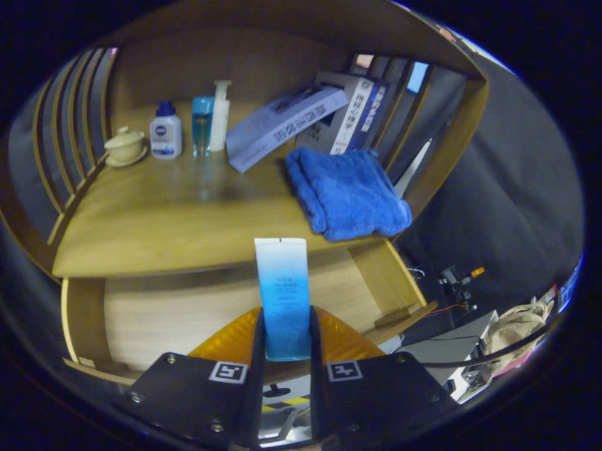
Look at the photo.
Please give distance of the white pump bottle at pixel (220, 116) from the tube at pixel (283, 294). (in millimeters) 375 millimeters
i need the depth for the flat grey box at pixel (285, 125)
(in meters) 0.299 meters
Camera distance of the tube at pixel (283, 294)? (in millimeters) 134 millimeters
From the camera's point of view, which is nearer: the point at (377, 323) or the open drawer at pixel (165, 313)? The open drawer at pixel (165, 313)
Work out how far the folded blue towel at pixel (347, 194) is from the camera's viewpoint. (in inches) 10.7 inches
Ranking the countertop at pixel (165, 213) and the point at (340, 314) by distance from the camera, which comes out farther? The point at (340, 314)
